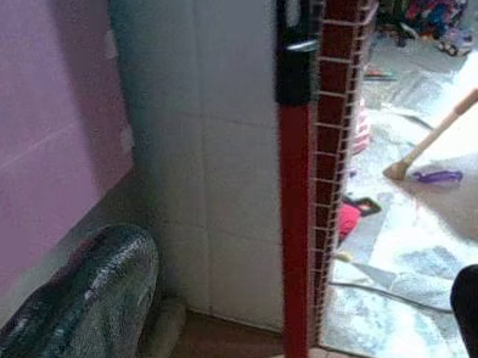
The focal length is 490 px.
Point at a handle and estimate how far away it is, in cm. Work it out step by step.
Position in the image: (296, 43)
Edge pixels: (276, 30), (311, 30)
Apparent size = 311 - 276 = 35 px
Real size ≈ 1.9 cm
Distance from the camera = focal length * real size / apparent size = 490 * 1.9 / 35 = 26.6 cm
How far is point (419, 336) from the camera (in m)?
1.15
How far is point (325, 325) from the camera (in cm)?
115.6
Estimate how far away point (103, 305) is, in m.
0.07
